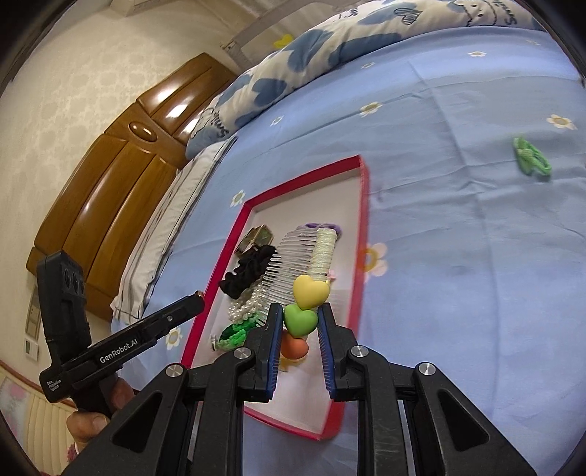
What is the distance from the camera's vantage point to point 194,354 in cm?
25.5

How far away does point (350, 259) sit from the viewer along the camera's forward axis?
0.212 metres

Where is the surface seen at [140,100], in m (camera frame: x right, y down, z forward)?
(-0.878, -0.846, 0.817)

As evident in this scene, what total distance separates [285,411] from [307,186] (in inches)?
10.92

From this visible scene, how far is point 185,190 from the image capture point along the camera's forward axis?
670mm

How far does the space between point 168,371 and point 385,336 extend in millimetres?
145

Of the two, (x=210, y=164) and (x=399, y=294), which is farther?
(x=210, y=164)

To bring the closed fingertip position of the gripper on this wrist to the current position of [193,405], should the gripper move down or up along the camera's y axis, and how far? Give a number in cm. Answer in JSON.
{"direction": "down", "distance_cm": 1.9}

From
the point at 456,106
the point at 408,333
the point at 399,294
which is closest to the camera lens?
the point at 408,333

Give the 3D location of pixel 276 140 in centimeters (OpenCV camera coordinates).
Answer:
(-5.2, -27.3, 50.4)

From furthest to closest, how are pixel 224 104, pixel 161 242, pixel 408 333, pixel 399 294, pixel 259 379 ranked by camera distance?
pixel 224 104 > pixel 161 242 > pixel 399 294 > pixel 408 333 > pixel 259 379

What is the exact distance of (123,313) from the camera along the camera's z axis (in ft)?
1.793

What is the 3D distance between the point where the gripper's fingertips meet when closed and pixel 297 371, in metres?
0.083

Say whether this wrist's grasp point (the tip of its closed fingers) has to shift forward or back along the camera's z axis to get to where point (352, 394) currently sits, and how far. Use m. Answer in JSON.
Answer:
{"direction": "back", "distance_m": 0.063}

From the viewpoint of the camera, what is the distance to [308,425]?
5.60 inches

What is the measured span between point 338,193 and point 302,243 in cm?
8.2

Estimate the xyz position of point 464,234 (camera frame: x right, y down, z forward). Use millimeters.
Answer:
(139, -15, 151)

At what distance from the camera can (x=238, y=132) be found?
0.812m

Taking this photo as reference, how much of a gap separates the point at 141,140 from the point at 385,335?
4.193ft

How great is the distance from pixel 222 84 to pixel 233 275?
61.66 inches

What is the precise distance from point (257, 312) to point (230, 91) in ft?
3.243

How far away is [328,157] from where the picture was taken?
12.98 inches

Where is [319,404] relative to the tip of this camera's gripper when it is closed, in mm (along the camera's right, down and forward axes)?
(16, 84, 20)

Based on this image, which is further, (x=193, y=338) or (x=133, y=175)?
(x=133, y=175)

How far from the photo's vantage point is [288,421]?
15.1cm

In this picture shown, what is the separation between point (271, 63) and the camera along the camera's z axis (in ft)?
2.075
